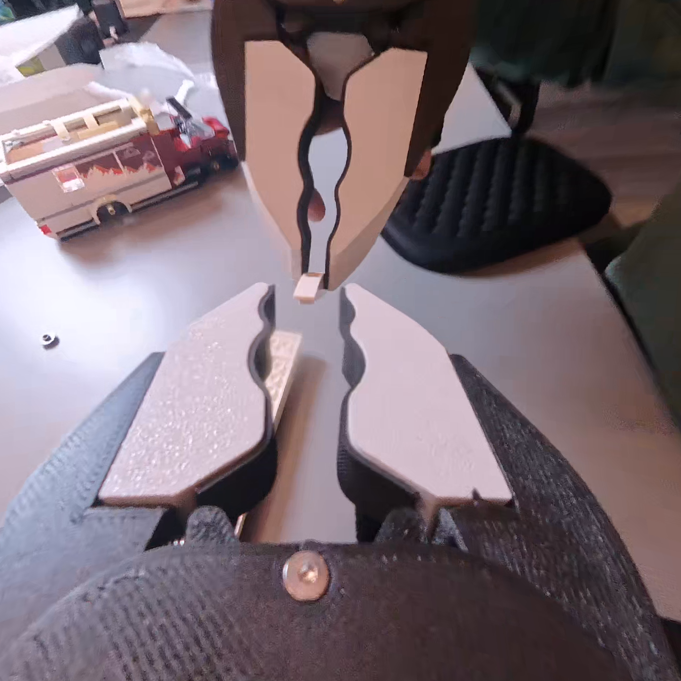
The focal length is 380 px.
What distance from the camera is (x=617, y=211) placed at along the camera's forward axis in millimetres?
1396

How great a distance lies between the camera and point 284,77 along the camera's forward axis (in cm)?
13.2

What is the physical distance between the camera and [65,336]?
249mm

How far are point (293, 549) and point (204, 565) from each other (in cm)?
1.2

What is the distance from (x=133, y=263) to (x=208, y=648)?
303 millimetres

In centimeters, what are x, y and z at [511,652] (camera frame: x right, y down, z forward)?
(1.9, 3.5, 4.8)

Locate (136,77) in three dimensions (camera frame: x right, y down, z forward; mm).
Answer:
(-295, -379, 498)

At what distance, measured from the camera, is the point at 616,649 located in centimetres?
5.3

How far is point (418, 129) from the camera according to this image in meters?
0.14

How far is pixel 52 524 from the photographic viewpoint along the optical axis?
2.25 inches

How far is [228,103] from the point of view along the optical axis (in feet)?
0.44

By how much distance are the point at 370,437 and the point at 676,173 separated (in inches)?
80.91

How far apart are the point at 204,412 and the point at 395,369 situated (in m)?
0.04

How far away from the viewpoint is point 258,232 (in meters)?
0.31

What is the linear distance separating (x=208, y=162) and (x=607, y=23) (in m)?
0.32

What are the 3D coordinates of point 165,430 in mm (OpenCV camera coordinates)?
(-34, 17, 73)

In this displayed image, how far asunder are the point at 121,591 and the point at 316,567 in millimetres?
25

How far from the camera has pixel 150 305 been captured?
26.4 cm
